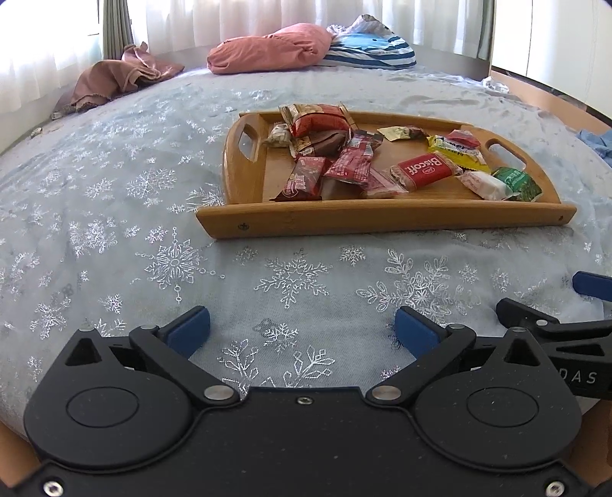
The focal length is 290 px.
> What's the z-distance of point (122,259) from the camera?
I'd estimate 0.173 m.
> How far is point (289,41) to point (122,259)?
1.088 m or so.
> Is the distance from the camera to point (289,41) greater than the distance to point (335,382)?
Yes
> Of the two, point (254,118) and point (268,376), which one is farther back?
Point (254,118) lies farther out.
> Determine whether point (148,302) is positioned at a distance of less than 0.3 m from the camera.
Yes
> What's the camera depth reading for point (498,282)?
Its depth is about 0.163 m.
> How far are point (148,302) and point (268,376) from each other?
Best guess: 0.084 m.
